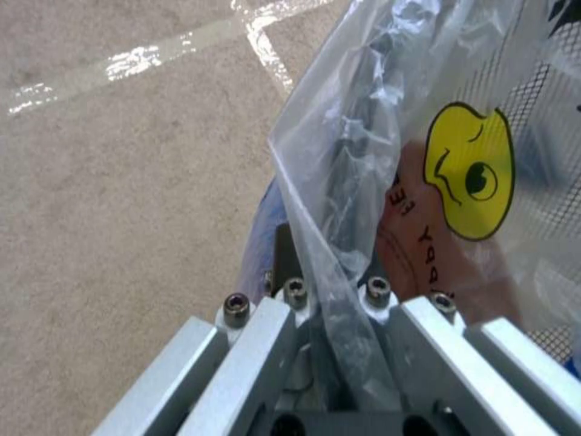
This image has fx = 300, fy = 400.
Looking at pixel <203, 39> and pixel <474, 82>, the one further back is pixel <203, 39>.
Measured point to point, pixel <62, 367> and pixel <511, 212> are 0.485 metres apart.
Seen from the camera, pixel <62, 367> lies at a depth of 0.369 metres.
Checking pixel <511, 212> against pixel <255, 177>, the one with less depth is pixel <511, 212>.
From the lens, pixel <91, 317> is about 0.394 metres away.
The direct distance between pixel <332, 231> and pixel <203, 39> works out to 0.599 metres.
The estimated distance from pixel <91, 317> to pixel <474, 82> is 0.462 metres.
